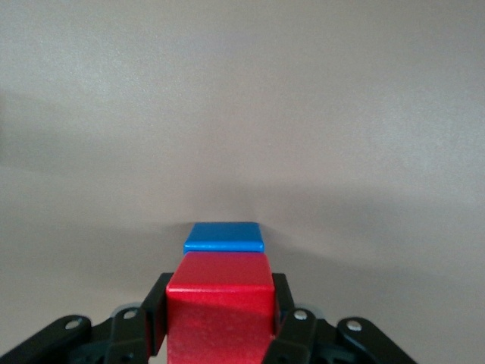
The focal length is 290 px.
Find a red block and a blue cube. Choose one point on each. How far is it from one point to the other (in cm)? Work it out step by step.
Red block: at (220, 315), depth ≈ 13.3 cm
Blue cube: at (224, 236), depth ≈ 18.6 cm
Gap across the image ≈ 2.6 cm
Depth gap = 18.6 - 13.3 = 5.3 cm
Straight-line distance = sqrt(gap across the image^2 + depth gap^2) = sqrt(2.6^2 + 5.3^2) = 5.9 cm
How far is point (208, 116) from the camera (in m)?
0.209
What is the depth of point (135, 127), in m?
0.209
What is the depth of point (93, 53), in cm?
20.1
